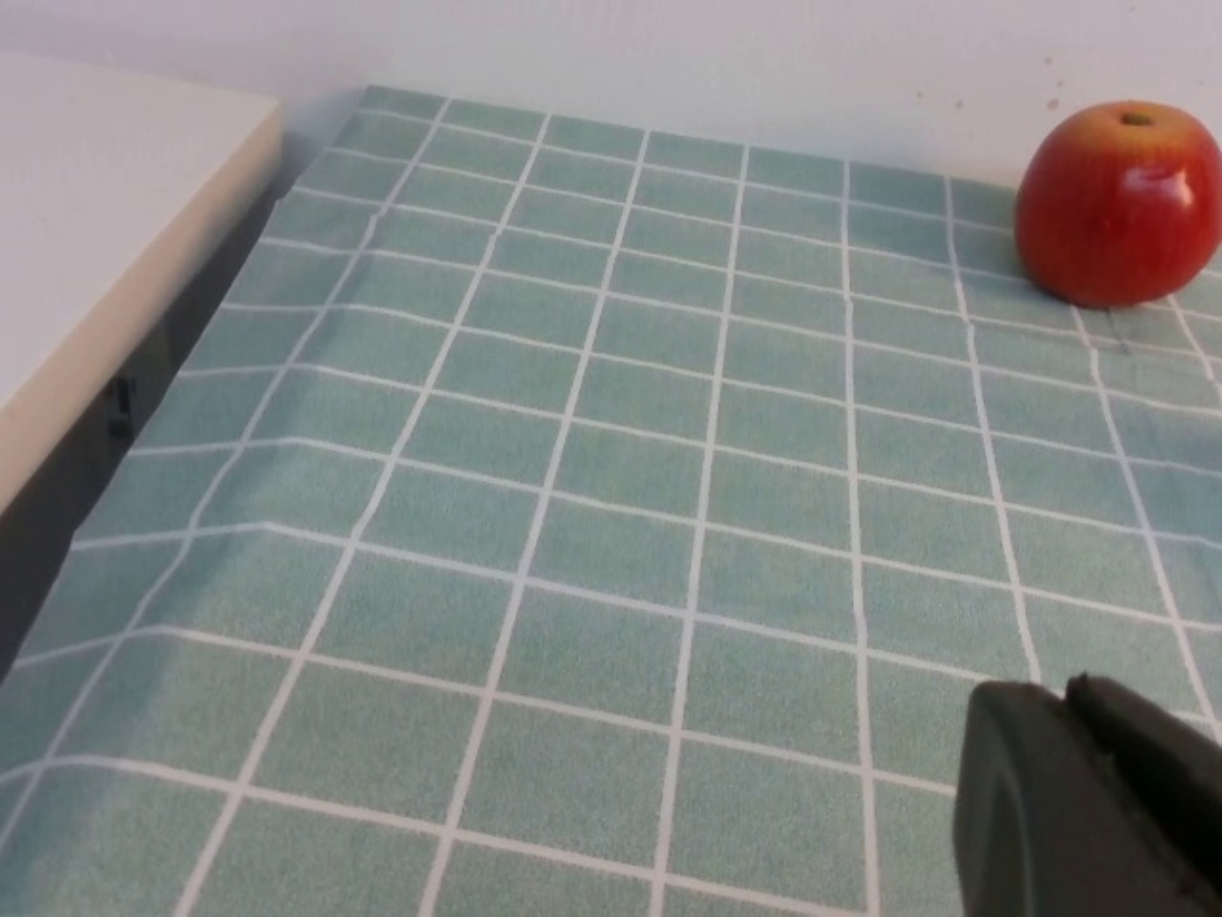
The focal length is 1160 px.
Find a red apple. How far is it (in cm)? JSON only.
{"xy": [1117, 203], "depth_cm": 48.5}
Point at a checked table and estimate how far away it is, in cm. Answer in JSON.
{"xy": [575, 497], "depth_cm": 38.0}
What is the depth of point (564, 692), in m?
0.32
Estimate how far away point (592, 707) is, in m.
0.31
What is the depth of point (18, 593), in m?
0.40
